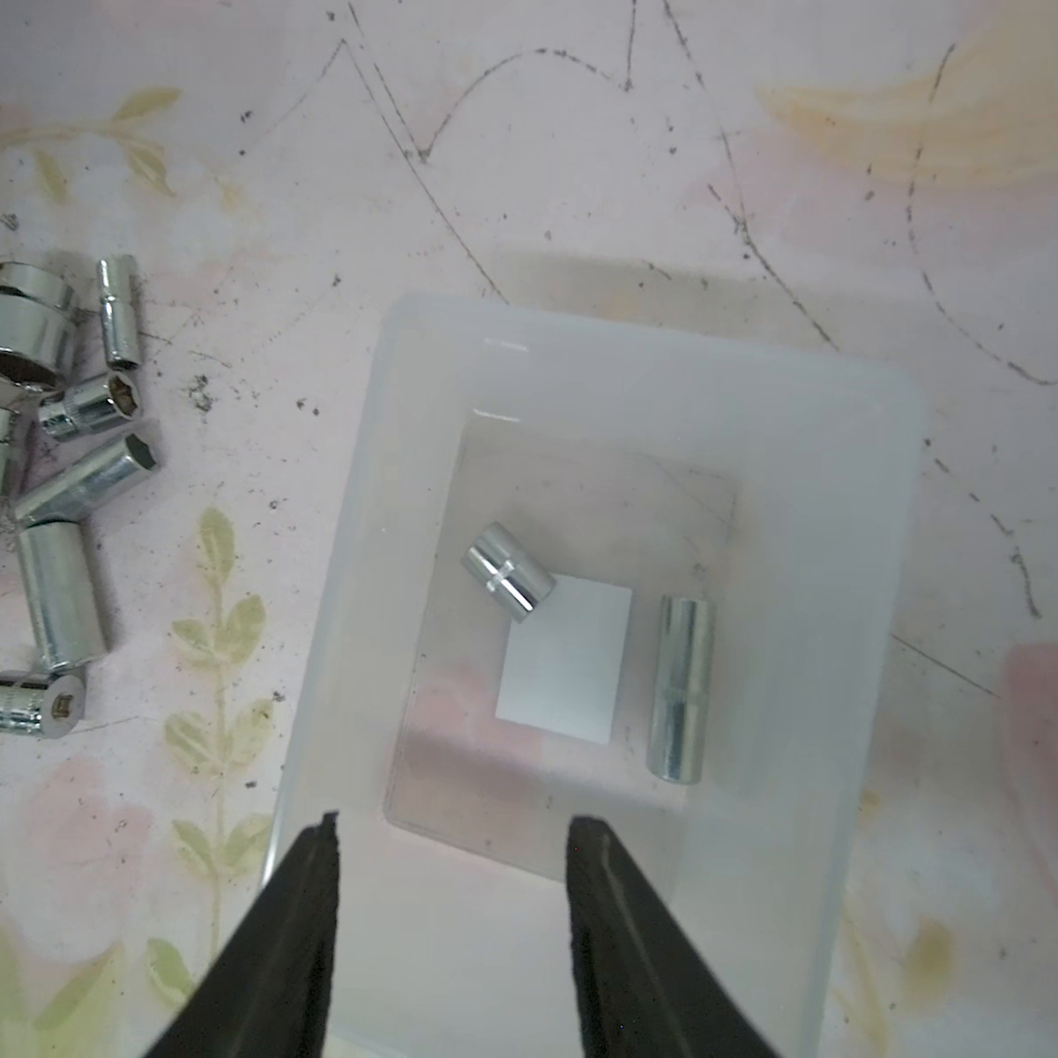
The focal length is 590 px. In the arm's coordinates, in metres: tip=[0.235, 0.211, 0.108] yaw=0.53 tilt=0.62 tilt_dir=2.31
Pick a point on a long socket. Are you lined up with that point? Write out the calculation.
Long socket: pixel (679, 689)
Where the gripper would land if it went straight down: (495, 734)
Error right in the image ≈ 0.053 m
Error up in the image ≈ 0.015 m
Image right, in the arm's axes = (cos(yaw), sin(yaw)) = (cos(0.53), sin(0.53)) = (0.863, 0.506)
Image up, in the arm's axes = (-sin(yaw), cos(yaw)) = (-0.506, 0.863)
Move = error right × image right + error up × image up = 0.053 × (0.863, 0.506) + 0.015 × (-0.506, 0.863) = (0.038, 0.040) m
Goal = tip + move = (0.235, 0.211) + (0.038, 0.040) = (0.273, 0.251) m
Length of the move = √(0.038² + 0.040²) = 0.055 m
Lined up (within 0.02 m)? 0.055 ≥ 0.02, so no
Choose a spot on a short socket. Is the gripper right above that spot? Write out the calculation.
Short socket: pixel (509, 572)
Where the gripper would land if it went straight down: (495, 734)
Error right in the image ≈ 0.004 m
Error up in the image ≈ 0.047 m
Image right, in the arm's axes = (cos(yaw), sin(yaw)) = (cos(0.53), sin(0.53)) = (0.863, 0.506)
Image up, in the arm's axes = (-sin(yaw), cos(yaw)) = (-0.506, 0.863)
Move = error right × image right + error up × image up = 0.004 × (0.863, 0.506) + 0.047 × (-0.506, 0.863) = (-0.020, 0.043) m
Goal = tip + move = (0.235, 0.211) + (-0.020, 0.043) = (0.215, 0.254) m
Length of the move = √((-0.020)² + 0.043²) = 0.047 m
Lined up (within 0.02 m)? 0.047 ≥ 0.02, so no
